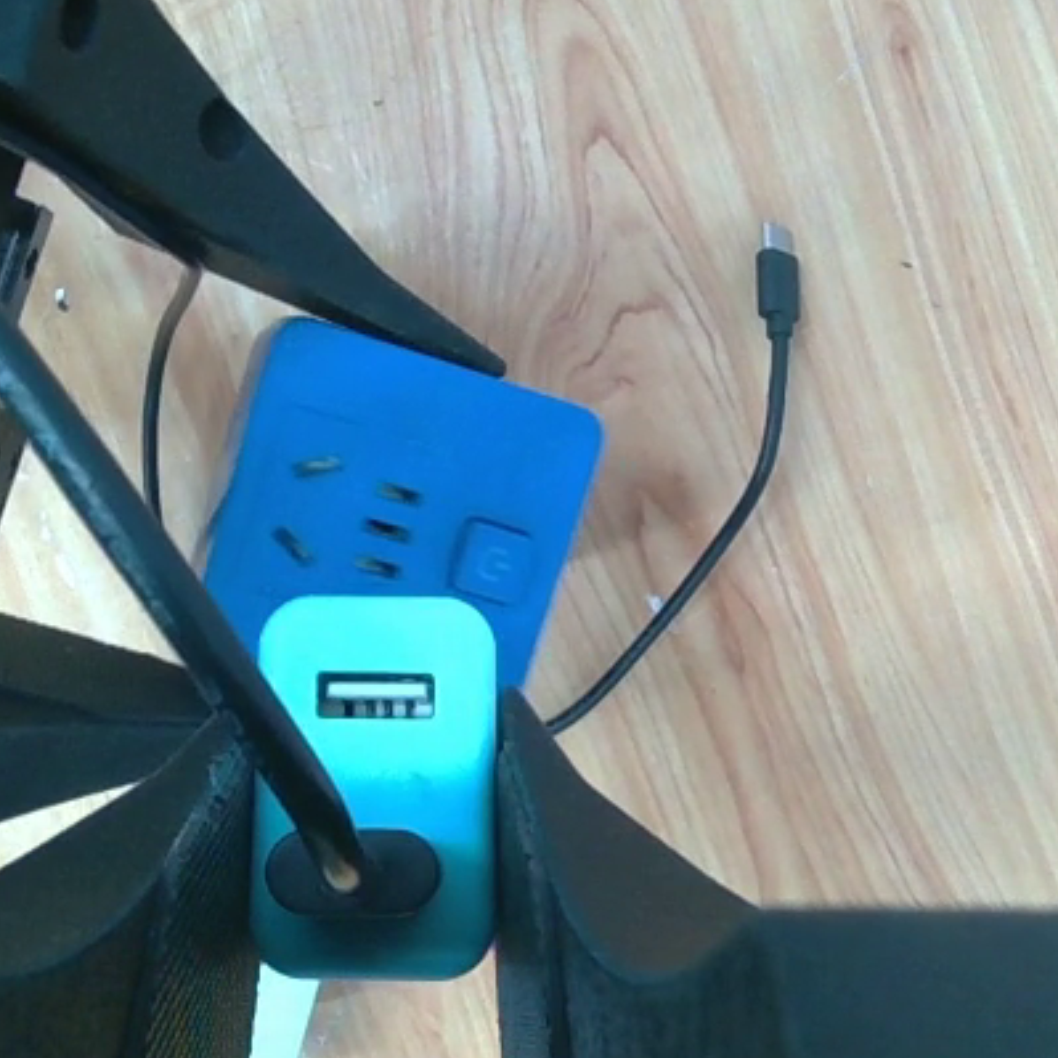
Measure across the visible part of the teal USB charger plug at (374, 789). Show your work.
True size ≈ 3.8 cm
Edges: (372, 978), (377, 598)
Size in the image = √((377 − 372)² + (978 − 598)²) = 380 px
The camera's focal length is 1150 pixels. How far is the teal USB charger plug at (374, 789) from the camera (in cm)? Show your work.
Distance = focal length × true size ÷ size in the image = 1150 × 3.8 ÷ 380 = 11.5 cm
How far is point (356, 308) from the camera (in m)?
0.185
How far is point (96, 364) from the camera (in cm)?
29.0
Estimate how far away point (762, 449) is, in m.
0.261
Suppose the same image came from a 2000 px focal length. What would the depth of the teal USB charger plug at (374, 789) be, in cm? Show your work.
Distance = focal length × true size ÷ size in the image = 2000 × 3.8 ÷ 380 = 20.0 cm
